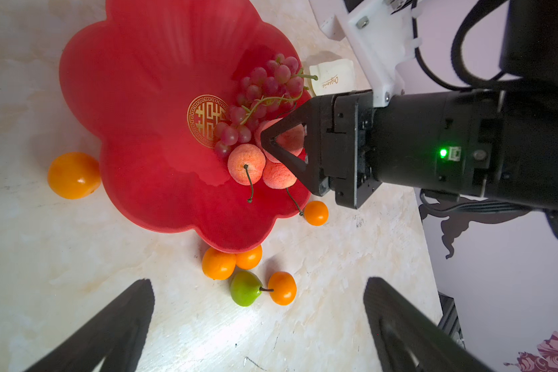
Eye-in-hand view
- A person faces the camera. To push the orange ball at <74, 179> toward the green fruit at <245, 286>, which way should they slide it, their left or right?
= left
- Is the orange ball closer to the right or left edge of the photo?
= left
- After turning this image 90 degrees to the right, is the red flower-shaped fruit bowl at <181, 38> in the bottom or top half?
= top
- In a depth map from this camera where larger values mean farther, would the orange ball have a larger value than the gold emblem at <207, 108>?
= no
